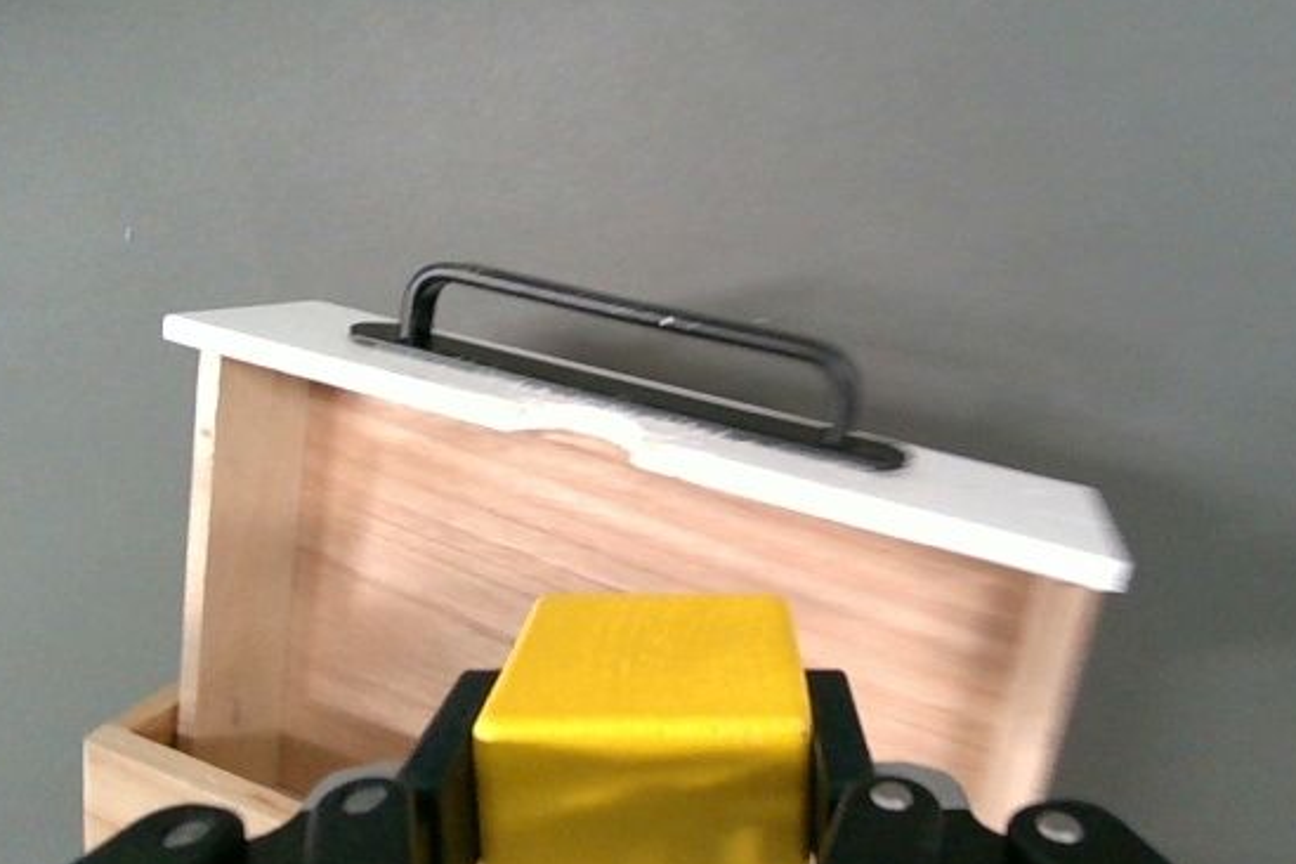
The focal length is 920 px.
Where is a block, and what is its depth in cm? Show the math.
Pixel: (643, 740)
Edges: (478, 782), (806, 782)
Size in the image = 806 − 478 = 328 px
Actual size ≈ 4.7 cm
Distance = focal length × actual size ÷ size in the image = 920 × 4.7 ÷ 328 = 13.2 cm
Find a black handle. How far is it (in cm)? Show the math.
Pixel: (416, 334)
Edges: (404, 294), (858, 406)
Size in the image = √((858 − 404)² + (406 − 294)²) = 468 px
Actual size ≈ 16.5 cm
Distance = focal length × actual size ÷ size in the image = 920 × 16.5 ÷ 468 = 32.4 cm
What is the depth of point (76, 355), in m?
0.559
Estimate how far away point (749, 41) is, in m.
0.410
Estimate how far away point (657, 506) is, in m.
0.347
